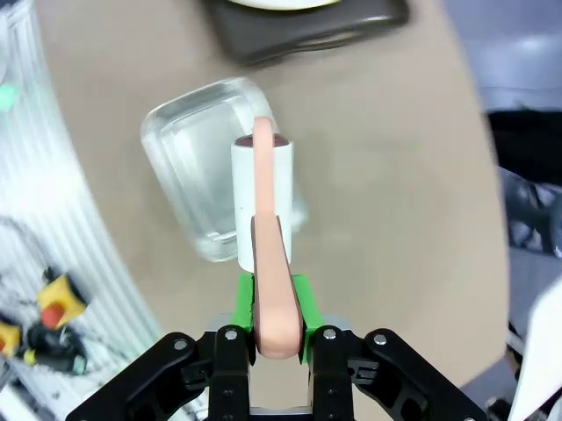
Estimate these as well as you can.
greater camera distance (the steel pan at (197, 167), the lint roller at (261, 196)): The steel pan.
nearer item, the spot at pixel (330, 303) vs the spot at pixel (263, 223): The spot at pixel (263, 223).
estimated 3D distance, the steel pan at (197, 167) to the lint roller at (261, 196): 8.9in.
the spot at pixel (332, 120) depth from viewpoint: 15.7in.
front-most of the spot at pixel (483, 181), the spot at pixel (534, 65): The spot at pixel (483, 181).
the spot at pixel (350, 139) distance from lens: 16.0in.
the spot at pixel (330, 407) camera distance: 2.9in.
